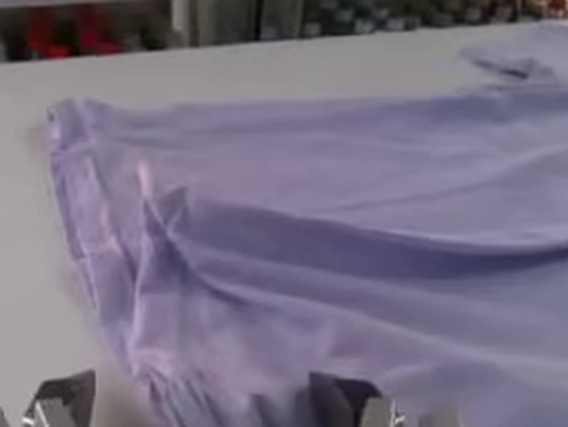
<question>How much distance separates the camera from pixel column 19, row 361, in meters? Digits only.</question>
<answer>0.237</answer>
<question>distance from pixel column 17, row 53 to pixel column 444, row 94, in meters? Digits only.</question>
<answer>0.793</answer>
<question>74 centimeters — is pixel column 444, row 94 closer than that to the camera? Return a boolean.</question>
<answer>true</answer>
